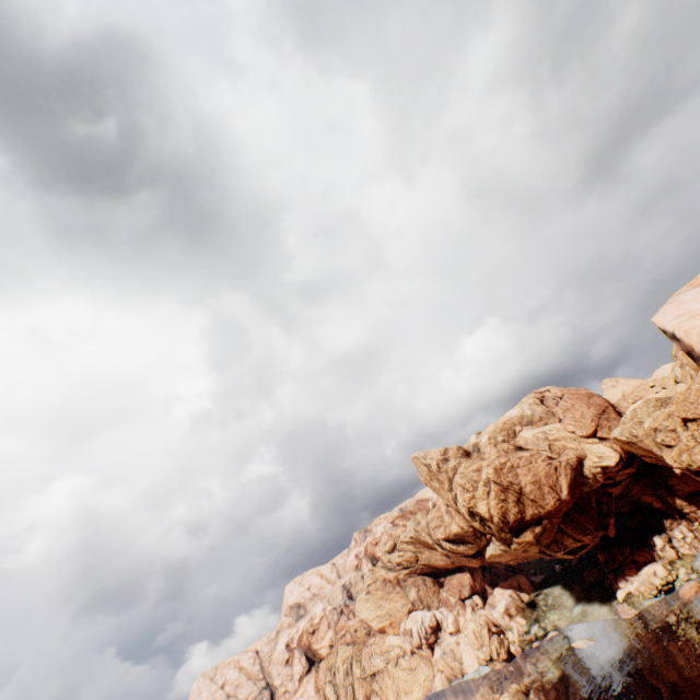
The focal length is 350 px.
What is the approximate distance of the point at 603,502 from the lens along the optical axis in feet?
236

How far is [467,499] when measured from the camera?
2817 inches

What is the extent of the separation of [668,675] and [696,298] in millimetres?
64792

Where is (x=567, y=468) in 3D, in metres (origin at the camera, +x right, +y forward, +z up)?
(42.14, 67.94, -23.04)

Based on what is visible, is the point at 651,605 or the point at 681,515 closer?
the point at 651,605

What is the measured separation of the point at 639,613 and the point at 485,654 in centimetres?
3223

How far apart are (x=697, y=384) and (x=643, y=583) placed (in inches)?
1717

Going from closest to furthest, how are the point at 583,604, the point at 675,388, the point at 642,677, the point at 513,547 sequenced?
1. the point at 642,677
2. the point at 675,388
3. the point at 513,547
4. the point at 583,604

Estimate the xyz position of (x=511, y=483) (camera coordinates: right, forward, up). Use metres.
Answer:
(31.49, 68.31, -26.15)

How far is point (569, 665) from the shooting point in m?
59.9

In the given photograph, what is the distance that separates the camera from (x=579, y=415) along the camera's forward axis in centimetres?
7775

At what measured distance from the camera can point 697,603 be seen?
183 ft

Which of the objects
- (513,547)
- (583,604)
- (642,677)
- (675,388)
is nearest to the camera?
(642,677)

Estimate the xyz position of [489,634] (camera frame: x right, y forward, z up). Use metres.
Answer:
(30.63, 76.88, -62.58)

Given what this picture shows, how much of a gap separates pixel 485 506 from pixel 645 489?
128 feet

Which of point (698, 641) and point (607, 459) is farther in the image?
point (607, 459)

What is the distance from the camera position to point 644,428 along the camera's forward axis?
195ft

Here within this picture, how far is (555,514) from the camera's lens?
66375 mm

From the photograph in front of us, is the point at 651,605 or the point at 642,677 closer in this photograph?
the point at 642,677

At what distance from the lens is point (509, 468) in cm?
7038

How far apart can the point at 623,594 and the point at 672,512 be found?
66.3ft

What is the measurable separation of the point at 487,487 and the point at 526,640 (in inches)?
1462

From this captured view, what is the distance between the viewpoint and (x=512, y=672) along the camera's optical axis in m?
69.1
